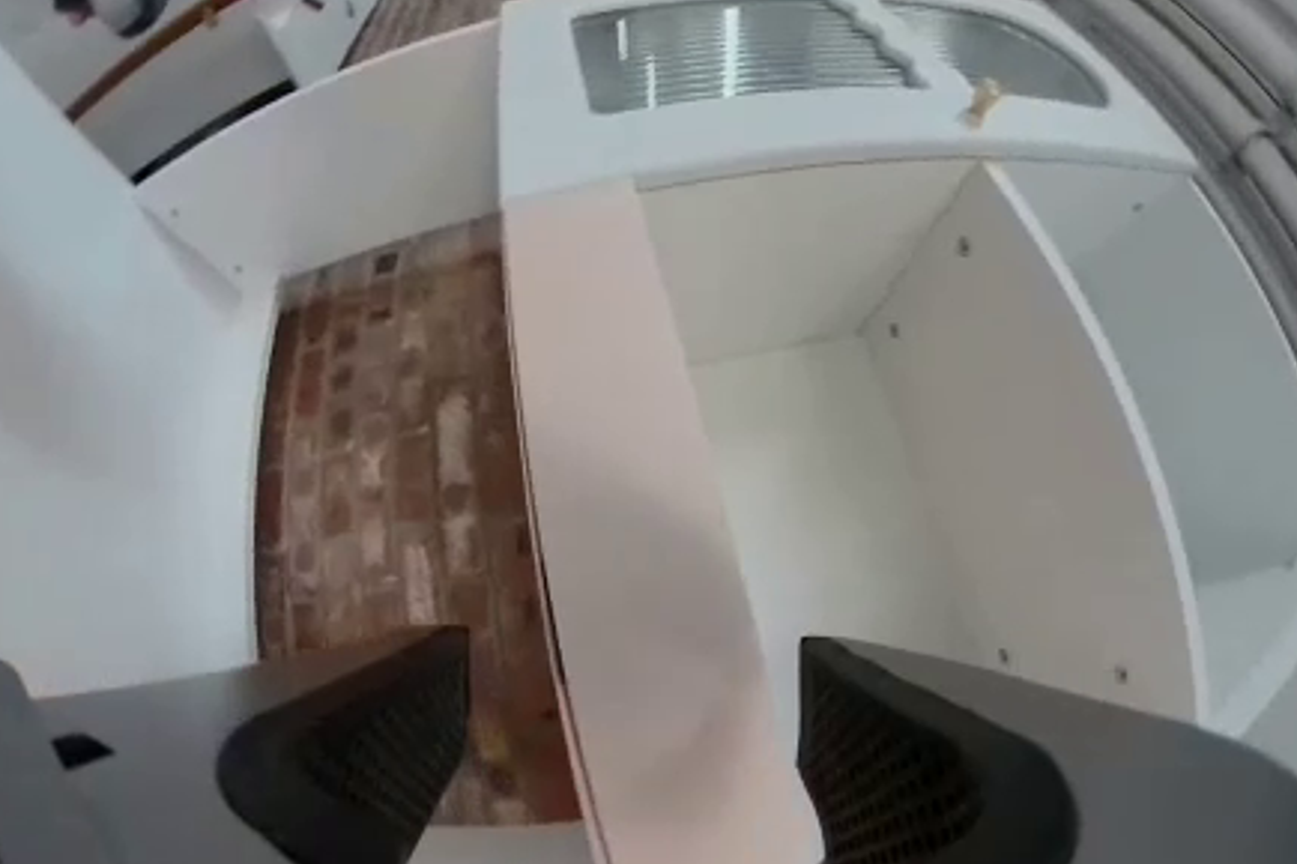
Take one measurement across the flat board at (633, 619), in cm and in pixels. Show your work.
Physical size ~ 7.0 cm
Edges: (556, 640), (744, 591)
Size in pixels = sqrt((744 - 556)**2 + (640 - 591)**2) = 194 px
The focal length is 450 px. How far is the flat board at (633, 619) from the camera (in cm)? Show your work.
Distance = focal length * physical size / size in pixels = 450 * 7.0 / 194 = 16.2 cm
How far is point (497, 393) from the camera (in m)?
0.551
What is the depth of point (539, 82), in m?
0.266
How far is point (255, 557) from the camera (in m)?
0.507
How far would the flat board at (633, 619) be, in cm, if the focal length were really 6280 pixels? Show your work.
Distance = focal length * physical size / size in pixels = 6280 * 7.0 / 194 = 226.6 cm
